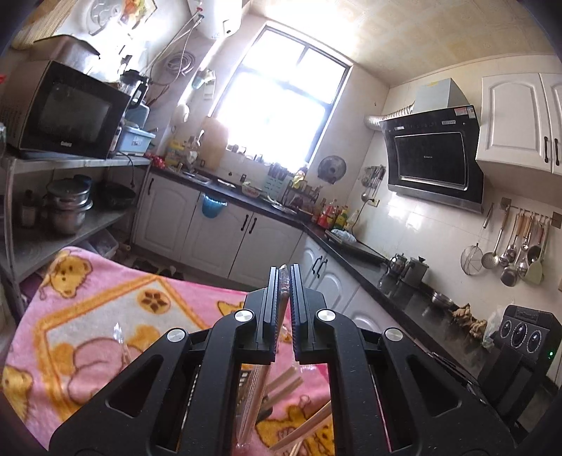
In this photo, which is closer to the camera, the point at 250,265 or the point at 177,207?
the point at 177,207

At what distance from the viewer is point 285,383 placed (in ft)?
0.76

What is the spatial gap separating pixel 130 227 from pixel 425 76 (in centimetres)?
303.6

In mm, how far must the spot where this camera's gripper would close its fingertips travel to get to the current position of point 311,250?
1355

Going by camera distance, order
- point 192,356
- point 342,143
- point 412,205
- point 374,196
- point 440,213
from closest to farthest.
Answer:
1. point 192,356
2. point 440,213
3. point 412,205
4. point 374,196
5. point 342,143

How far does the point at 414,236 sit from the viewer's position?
1.29 metres

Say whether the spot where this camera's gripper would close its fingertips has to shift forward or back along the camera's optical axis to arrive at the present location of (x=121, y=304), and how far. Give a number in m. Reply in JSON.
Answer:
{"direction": "forward", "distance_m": 0.245}

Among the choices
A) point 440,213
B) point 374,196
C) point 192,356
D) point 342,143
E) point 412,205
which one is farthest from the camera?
point 342,143

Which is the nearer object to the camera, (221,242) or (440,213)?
(440,213)

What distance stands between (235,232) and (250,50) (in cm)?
196.9

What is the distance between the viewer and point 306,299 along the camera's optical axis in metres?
0.09

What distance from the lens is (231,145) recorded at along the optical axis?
6.377ft

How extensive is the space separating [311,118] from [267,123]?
1.580ft

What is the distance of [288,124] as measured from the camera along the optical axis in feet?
6.80

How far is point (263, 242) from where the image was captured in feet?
5.29

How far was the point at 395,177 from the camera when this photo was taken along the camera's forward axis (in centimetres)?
150.2

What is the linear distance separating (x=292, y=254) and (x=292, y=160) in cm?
100.1

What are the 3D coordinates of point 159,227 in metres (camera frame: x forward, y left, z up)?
(1.428, 0.889, -0.029)

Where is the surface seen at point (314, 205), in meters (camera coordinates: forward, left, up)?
(2.082, -0.327, 0.176)

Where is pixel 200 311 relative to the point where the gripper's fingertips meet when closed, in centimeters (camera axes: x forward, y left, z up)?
(38.0, 21.0, -19.6)

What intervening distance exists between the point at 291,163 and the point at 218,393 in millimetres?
2199

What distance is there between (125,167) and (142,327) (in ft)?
4.56

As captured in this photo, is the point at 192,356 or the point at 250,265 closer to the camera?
the point at 192,356

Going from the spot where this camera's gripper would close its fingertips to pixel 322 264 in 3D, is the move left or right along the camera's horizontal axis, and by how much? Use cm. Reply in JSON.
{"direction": "right", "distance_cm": 25.1}

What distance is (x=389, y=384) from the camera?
4.8 centimetres

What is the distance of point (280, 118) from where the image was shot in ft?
6.69

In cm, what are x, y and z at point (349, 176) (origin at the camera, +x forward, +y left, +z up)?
(218.6, -73.5, 50.6)
